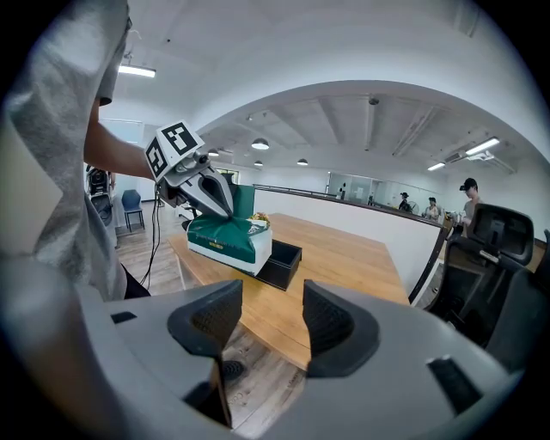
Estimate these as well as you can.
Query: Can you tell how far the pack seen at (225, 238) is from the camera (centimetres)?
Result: ~21 centimeters
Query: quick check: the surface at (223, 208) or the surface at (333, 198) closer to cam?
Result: The surface at (223, 208)
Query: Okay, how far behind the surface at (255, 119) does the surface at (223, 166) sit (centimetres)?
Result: ~197 centimeters
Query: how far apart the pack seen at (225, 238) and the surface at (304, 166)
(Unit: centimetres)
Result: ~657 centimeters
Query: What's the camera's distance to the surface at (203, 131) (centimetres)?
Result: ~240 centimeters
